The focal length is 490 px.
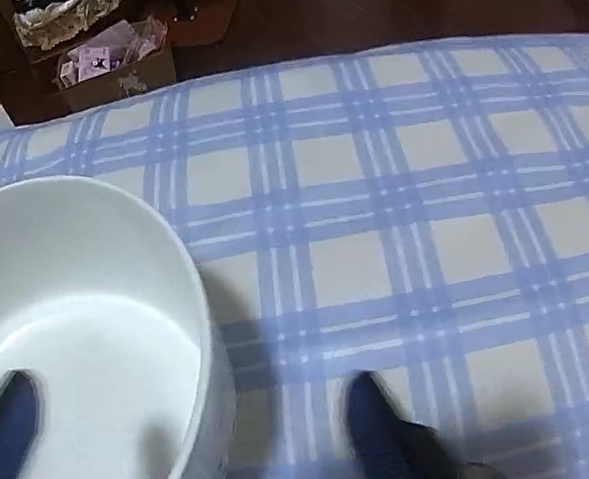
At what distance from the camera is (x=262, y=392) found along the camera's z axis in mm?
170

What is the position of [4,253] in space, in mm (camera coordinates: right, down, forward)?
(-116, 5, 174)

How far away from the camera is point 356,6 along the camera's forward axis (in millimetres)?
1149

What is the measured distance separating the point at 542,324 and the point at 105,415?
170mm

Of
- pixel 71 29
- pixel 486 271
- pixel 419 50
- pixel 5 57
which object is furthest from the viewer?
pixel 5 57

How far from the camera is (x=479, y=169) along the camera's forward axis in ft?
0.698

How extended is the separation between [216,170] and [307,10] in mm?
1071

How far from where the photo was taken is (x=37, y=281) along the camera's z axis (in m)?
0.191

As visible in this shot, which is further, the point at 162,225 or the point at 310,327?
the point at 310,327

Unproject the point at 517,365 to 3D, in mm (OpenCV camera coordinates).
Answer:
(82, 44, 161)

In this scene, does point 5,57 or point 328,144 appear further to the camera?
point 5,57

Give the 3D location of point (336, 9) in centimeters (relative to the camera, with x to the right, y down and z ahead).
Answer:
(12.7, -56.9, 114.4)

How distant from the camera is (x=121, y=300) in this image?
0.650 feet

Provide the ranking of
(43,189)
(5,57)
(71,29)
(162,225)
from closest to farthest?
1. (162,225)
2. (43,189)
3. (71,29)
4. (5,57)

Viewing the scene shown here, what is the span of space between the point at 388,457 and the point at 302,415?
0.250 ft

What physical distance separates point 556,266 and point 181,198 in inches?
6.58

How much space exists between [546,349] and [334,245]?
0.310 feet

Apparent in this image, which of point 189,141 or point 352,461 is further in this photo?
point 189,141

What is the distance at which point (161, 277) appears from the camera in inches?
6.95

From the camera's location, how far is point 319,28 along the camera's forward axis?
1098 millimetres

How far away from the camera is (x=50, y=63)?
3.252ft

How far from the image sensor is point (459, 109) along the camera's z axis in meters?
0.235

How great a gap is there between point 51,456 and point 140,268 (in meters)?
0.083
